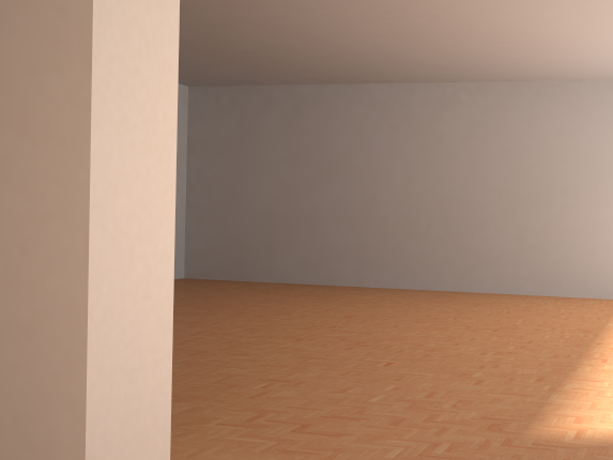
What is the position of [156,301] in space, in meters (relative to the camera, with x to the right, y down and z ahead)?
(-0.65, 0.31, 4.23)

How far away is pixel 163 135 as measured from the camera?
425 centimetres

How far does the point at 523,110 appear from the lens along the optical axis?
17.6 m

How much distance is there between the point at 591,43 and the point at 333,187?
6.55 meters

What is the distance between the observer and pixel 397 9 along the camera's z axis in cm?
1238

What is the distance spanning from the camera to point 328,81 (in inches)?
737

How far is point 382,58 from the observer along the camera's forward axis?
15.9 m

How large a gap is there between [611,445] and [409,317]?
742cm

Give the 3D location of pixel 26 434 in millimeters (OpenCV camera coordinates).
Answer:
(-1113, 819, 3854)

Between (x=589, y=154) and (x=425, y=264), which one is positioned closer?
(x=589, y=154)

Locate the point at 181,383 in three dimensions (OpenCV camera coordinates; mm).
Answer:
(-882, 1089, 6771)

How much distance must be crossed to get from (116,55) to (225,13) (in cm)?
950

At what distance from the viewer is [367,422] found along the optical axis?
5.51m

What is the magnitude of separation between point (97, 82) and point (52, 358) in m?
1.09

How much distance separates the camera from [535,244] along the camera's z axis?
17.5 meters

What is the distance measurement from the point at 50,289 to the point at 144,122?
0.81 m

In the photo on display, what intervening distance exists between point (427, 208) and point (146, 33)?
14470mm

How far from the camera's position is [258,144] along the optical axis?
771 inches

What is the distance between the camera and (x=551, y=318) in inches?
501

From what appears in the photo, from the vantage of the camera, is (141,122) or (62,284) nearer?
(62,284)

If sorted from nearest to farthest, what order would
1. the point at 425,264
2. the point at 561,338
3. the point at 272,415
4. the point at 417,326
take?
the point at 272,415
the point at 561,338
the point at 417,326
the point at 425,264

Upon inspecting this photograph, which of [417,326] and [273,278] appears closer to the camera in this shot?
[417,326]

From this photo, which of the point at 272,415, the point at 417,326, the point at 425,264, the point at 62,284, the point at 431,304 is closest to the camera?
the point at 62,284
